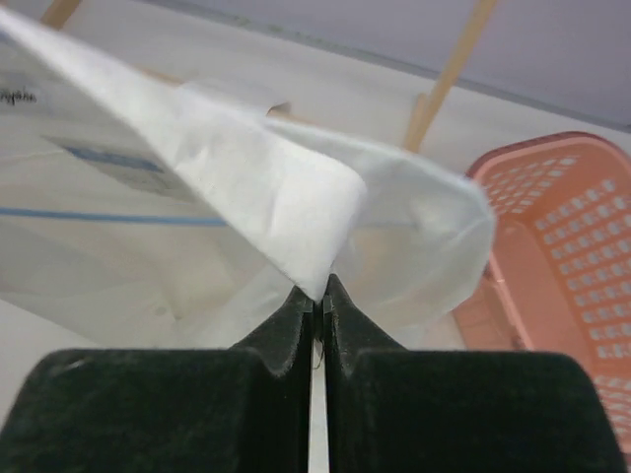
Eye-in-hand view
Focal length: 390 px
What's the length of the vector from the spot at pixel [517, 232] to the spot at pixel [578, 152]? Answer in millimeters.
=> 155 mm
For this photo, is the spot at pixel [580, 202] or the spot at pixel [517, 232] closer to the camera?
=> the spot at pixel [580, 202]
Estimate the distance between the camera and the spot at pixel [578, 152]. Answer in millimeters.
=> 414 mm
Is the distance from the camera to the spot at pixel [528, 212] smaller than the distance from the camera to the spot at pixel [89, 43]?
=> yes
